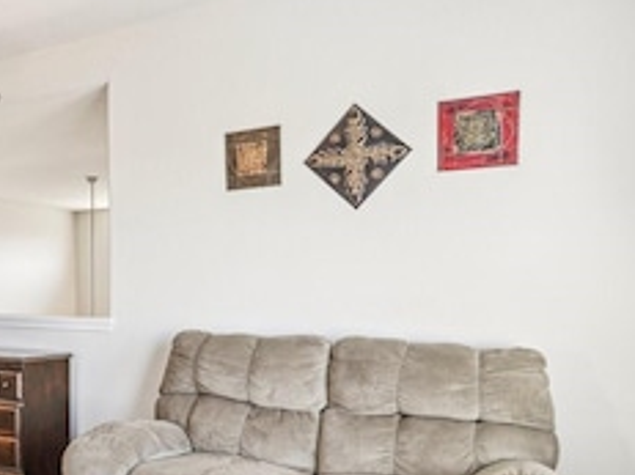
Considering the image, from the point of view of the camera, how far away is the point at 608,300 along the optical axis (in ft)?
10.5

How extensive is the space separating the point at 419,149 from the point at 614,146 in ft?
2.31

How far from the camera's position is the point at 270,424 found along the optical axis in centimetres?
311

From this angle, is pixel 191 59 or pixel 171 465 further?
pixel 191 59

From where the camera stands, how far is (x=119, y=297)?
397cm

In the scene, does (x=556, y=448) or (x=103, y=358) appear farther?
(x=103, y=358)

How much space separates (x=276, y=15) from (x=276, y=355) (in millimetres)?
1679

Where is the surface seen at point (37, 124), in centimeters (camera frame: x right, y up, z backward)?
(-194, 79, -479)

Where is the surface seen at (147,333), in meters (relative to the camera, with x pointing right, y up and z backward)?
(-0.95, -0.53, -3.92)

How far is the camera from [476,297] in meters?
3.34

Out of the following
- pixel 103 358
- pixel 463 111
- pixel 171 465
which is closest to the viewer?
pixel 171 465

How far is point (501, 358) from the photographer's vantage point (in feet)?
10.0

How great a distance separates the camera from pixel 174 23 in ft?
12.9

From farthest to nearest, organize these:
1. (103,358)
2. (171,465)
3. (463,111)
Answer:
1. (103,358)
2. (463,111)
3. (171,465)

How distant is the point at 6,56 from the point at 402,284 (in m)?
2.87

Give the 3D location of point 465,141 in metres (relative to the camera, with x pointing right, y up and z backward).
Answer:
(0.56, 0.40, -3.39)

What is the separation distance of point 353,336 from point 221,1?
6.02 ft

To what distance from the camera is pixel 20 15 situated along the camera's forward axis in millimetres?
3759

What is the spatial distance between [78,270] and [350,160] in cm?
651

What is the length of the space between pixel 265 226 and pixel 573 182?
4.26 feet

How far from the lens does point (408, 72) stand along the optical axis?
3.49m

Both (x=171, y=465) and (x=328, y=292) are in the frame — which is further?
(x=328, y=292)

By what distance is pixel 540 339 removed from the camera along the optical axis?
10.7 feet
